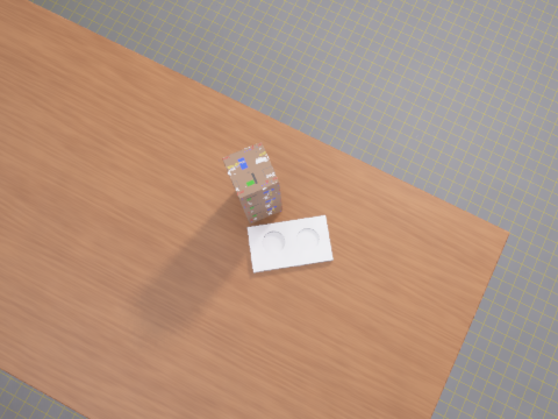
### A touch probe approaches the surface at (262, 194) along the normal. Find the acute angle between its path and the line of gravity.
89 degrees.

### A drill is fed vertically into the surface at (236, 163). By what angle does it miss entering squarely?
0 degrees.

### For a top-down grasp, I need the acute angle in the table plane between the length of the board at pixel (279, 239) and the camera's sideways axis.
8 degrees.

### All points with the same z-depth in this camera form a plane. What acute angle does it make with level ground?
13 degrees.

